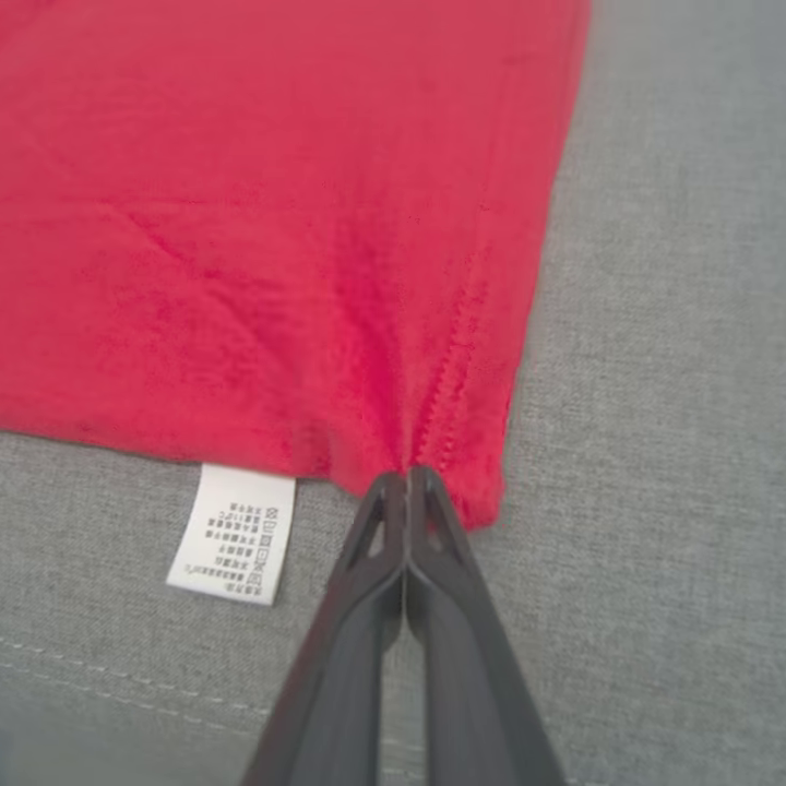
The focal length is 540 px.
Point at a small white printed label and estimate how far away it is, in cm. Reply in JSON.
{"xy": [229, 555], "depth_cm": 12.6}
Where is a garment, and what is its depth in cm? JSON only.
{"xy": [128, 225], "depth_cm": 15.8}
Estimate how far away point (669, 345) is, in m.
0.122
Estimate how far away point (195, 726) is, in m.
0.119
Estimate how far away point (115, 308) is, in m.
0.150
